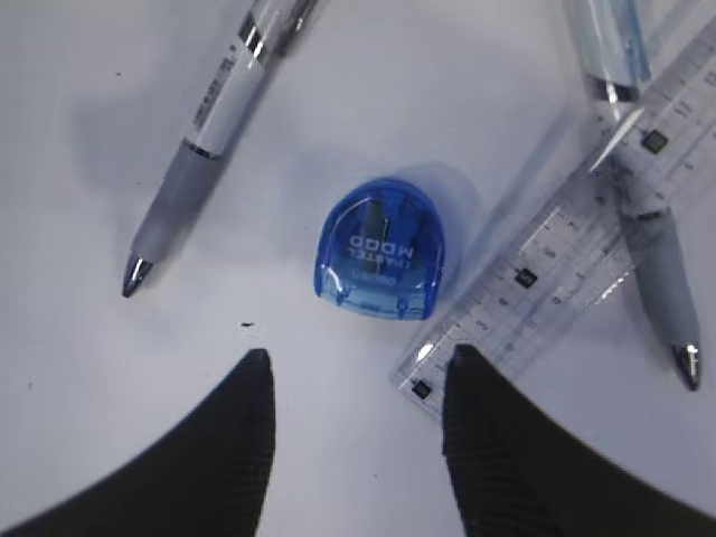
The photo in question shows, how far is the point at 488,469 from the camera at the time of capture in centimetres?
8.7

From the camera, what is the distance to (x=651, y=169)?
5.82 inches

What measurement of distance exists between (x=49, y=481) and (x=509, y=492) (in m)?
0.199

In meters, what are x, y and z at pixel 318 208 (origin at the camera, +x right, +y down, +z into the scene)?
(-0.013, -0.012, 0.172)

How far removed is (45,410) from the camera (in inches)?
7.97

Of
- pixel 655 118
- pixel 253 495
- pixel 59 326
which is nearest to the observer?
pixel 253 495

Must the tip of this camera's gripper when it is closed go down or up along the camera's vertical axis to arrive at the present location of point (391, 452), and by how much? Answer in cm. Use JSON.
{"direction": "down", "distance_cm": 4.3}

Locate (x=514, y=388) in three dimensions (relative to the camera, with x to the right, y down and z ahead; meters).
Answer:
(0.027, 0.025, 0.097)

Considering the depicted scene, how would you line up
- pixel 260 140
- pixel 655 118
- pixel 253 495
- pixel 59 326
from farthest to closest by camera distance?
pixel 59 326, pixel 260 140, pixel 655 118, pixel 253 495

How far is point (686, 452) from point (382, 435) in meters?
0.094

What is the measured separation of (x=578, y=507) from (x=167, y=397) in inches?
6.32

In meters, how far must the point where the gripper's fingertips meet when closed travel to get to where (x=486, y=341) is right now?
0.064

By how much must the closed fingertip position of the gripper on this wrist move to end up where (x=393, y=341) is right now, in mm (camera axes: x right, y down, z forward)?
(12, 5, 55)

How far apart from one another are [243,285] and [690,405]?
14.3 cm

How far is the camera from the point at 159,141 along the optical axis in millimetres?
175

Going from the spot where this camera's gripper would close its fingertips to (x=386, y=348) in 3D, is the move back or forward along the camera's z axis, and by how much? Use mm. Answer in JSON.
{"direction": "forward", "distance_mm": 56}

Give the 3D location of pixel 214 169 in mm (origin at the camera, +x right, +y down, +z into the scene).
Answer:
(-45, -24, 172)

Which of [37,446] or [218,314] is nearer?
[218,314]

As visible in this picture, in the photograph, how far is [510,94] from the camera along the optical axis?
158mm

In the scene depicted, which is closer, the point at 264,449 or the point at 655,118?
the point at 264,449

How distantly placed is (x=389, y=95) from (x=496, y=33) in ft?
0.111

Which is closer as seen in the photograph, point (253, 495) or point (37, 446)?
point (253, 495)

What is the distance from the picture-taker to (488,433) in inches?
3.43

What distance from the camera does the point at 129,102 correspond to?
6.85 inches

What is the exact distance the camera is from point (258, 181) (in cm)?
17.3

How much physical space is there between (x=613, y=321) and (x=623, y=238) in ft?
0.085

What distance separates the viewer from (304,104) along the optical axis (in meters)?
0.166
